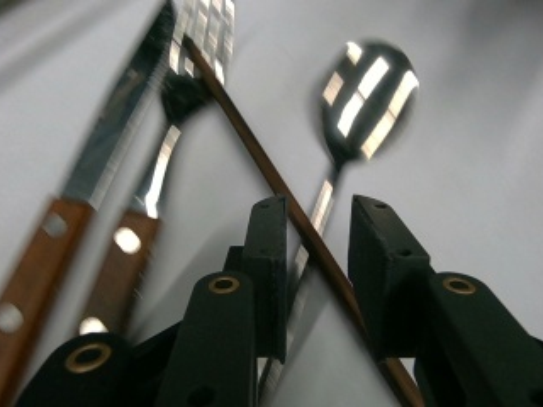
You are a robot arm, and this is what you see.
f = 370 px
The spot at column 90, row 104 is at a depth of 14 cm.
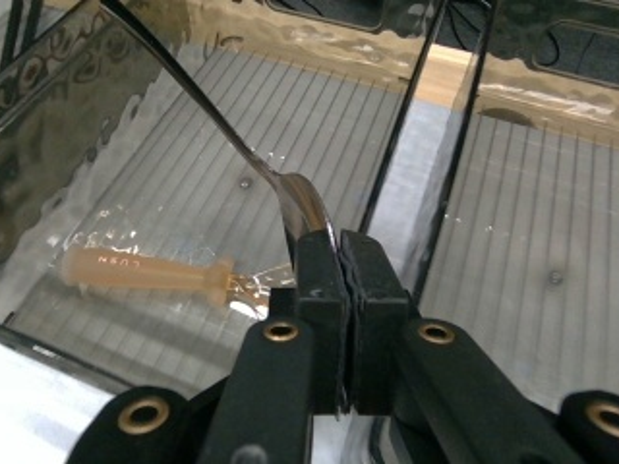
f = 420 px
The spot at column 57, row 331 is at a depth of 20 cm.
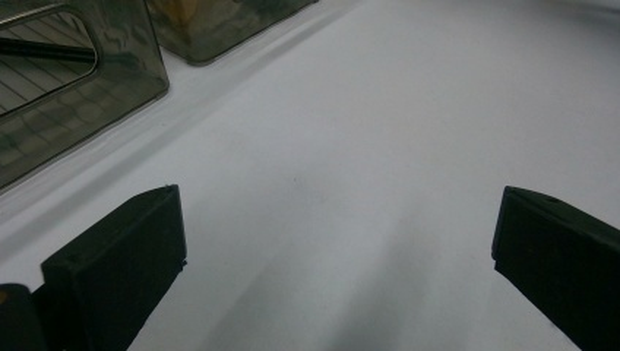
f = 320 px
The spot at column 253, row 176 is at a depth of 16 cm.
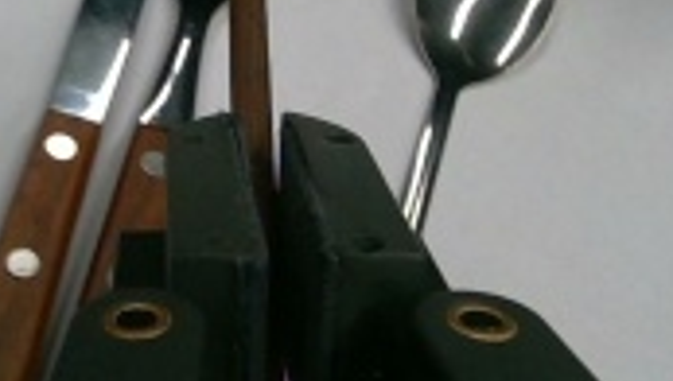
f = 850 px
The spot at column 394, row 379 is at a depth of 8 cm.
